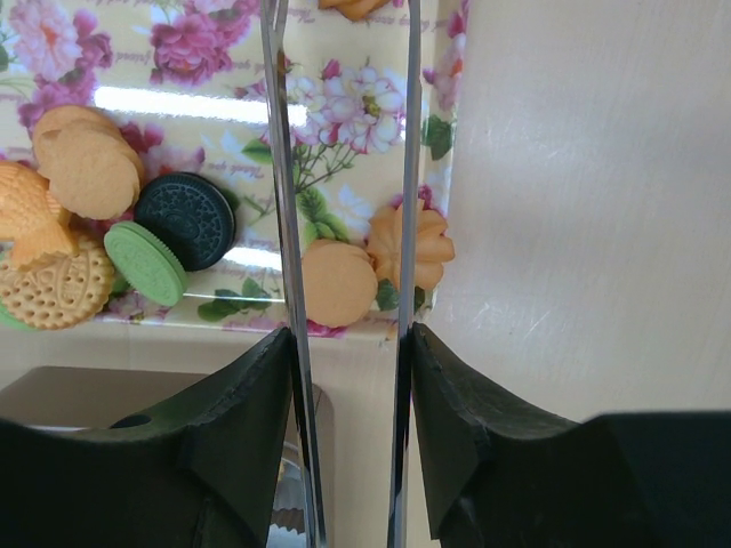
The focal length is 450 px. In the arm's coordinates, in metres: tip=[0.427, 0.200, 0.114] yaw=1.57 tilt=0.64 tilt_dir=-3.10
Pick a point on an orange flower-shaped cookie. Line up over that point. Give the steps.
Orange flower-shaped cookie: pixel (435, 248)
Spot straight below the gripper: (360, 287)
Error right in the image: about 0.033 m
Error up in the image: about 0.019 m
Image right, in the arm's axes = (cos(yaw), sin(yaw)) = (cos(1.57), sin(1.57)) = (0.001, 1.000)
Image up, in the arm's axes = (-sin(yaw), cos(yaw)) = (-1.000, 0.001)
Move = error right * image right + error up * image up = 0.033 * (0.001, 1.000) + 0.019 * (-1.000, 0.001) = (-0.019, 0.033) m
Goal = tip + move = (0.427, 0.200) + (-0.019, 0.033) = (0.408, 0.233) m
Length of the move = sqrt((-0.019)^2 + 0.033^2) = 0.038 m
Lined up before moving (within 0.02 m)? 0.038 >= 0.02, so no
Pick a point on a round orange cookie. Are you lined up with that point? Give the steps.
Round orange cookie: pixel (338, 276)
Spot straight below the gripper: (360, 287)
Error right in the image: about -0.010 m
Error up in the image: about 0.005 m
Image right, in the arm's axes = (cos(yaw), sin(yaw)) = (cos(1.57), sin(1.57)) = (0.001, 1.000)
Image up, in the arm's axes = (-sin(yaw), cos(yaw)) = (-1.000, 0.001)
Move = error right * image right + error up * image up = -0.010 * (0.001, 1.000) + 0.005 * (-1.000, 0.001) = (-0.005, -0.010) m
Goal = tip + move = (0.427, 0.200) + (-0.005, -0.010) = (0.422, 0.190) m
Length of the move = sqrt((-0.005)^2 + (-0.010)^2) = 0.011 m
Lined up (within 0.02 m)? 0.011 < 0.02, so yes
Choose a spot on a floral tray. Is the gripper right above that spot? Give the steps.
Floral tray: pixel (171, 67)
Spot straight below the gripper: (360, 287)
Error right in the image: about -0.082 m
Error up in the image: about 0.098 m
Image right, in the arm's axes = (cos(yaw), sin(yaw)) = (cos(1.57), sin(1.57)) = (0.001, 1.000)
Image up, in the arm's axes = (-sin(yaw), cos(yaw)) = (-1.000, 0.001)
Move = error right * image right + error up * image up = -0.082 * (0.001, 1.000) + 0.098 * (-1.000, 0.001) = (-0.098, -0.082) m
Goal = tip + move = (0.427, 0.200) + (-0.098, -0.082) = (0.329, 0.118) m
Length of the move = sqrt((-0.098)^2 + (-0.082)^2) = 0.128 m
Lined up (within 0.02 m)? 0.128 >= 0.02, so no
